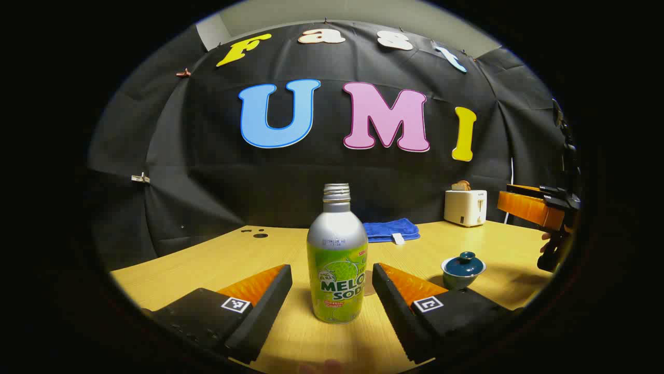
1. I want the one farther from the camera, point (452, 113) or the bottle at (337, 257).
point (452, 113)
2. How far is point (303, 217) from me, looking through this camera? In millimeters, please.
around 558 mm
3. How far away from the viewer does point (450, 124) sit? In millimeters, please.
around 528 mm
4. Could you figure out which of point (266, 297) and point (364, 136) is farther away?
point (364, 136)
